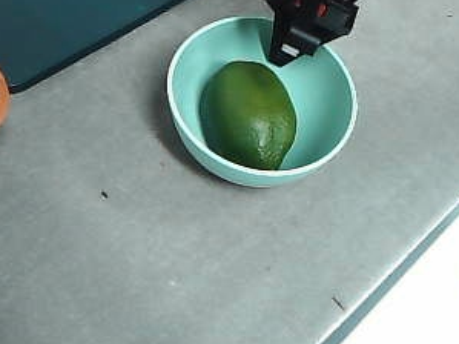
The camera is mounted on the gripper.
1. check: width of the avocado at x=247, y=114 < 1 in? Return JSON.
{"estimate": false}
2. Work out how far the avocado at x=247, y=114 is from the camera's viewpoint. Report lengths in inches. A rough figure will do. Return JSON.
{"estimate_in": 17}
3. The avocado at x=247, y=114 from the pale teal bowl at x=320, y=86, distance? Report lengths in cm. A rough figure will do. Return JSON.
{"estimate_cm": 6}
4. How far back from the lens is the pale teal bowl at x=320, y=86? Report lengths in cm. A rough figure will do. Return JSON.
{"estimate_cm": 48}
